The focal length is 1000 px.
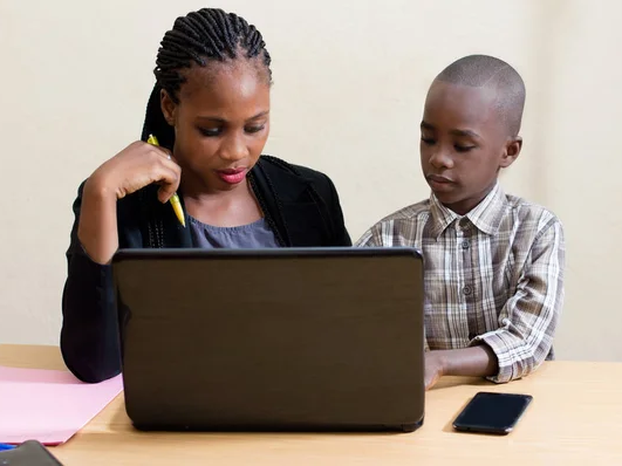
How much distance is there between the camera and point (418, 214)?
169 centimetres

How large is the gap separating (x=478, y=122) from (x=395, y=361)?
61cm

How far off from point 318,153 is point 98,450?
156cm

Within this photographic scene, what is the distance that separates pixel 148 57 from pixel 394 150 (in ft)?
2.29

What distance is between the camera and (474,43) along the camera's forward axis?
2545mm

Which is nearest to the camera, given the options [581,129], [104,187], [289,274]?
[289,274]

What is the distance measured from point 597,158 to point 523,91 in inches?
36.0

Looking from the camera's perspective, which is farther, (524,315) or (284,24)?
(284,24)

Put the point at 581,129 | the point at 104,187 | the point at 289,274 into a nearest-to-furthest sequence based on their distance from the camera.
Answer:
the point at 289,274
the point at 104,187
the point at 581,129

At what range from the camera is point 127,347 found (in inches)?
45.6

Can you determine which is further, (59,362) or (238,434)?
(59,362)

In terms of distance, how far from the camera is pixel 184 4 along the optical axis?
2635 millimetres

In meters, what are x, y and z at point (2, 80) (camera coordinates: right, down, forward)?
(-0.84, -0.42, 2.74)

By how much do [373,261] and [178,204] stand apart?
542mm

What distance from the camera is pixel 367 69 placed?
2573 millimetres

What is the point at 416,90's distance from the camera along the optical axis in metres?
2.57

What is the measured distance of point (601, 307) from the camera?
264 cm

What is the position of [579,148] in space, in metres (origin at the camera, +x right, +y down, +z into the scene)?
(0.68, -0.22, 2.55)

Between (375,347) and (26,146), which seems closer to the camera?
(375,347)

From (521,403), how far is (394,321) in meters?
0.27

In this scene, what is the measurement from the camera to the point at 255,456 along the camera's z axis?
1140 mm

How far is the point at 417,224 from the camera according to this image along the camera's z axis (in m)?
1.68

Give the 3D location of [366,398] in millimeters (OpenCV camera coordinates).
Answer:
(64, 191, 1154)
